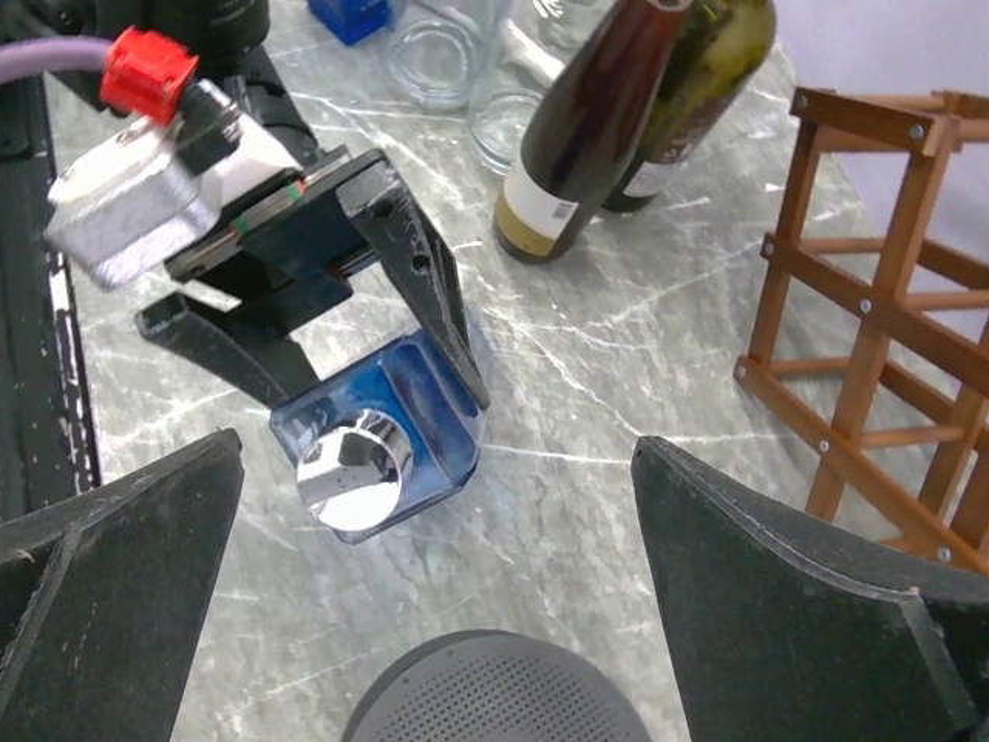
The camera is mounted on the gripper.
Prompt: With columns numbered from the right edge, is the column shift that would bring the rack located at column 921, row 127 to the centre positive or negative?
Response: positive

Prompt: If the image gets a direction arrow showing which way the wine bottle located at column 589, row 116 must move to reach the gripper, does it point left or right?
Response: left

